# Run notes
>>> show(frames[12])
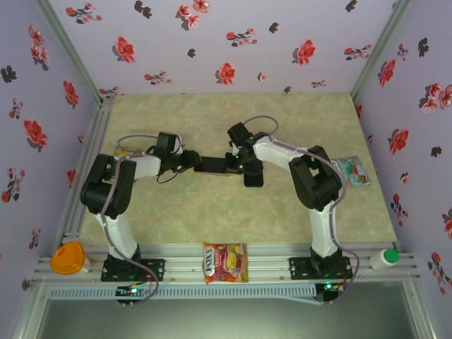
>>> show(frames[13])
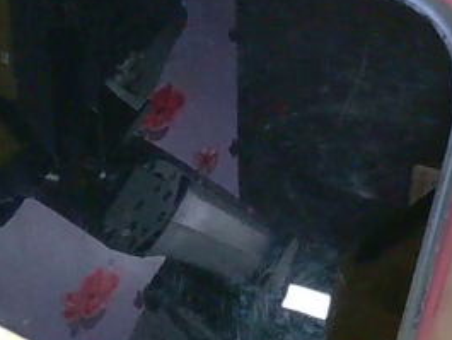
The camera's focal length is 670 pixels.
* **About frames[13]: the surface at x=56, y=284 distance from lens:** 12.9 cm
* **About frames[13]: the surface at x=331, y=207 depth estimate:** 9.6 cm
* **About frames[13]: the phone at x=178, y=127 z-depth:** 10.6 cm
